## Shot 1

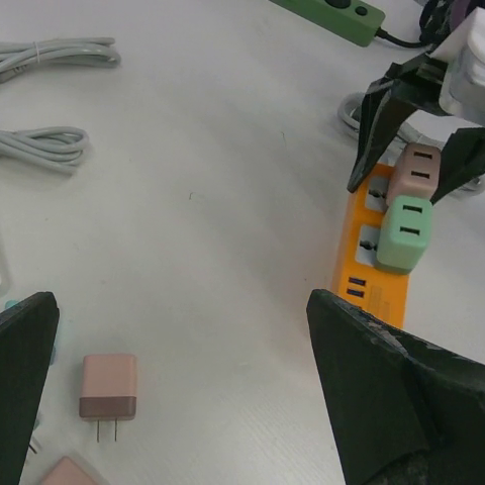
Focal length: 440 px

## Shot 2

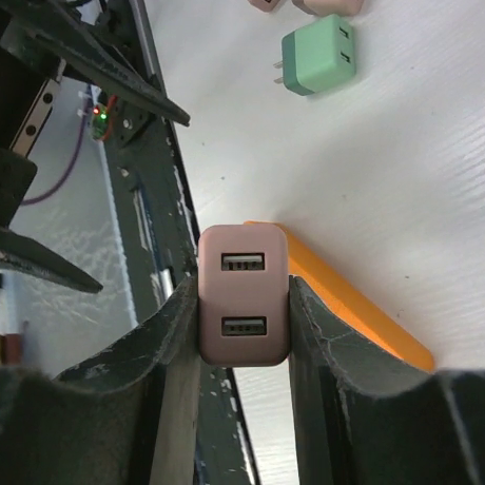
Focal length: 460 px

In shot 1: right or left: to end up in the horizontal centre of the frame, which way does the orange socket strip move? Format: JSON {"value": "left"}
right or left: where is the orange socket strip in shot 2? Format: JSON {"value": "right"}
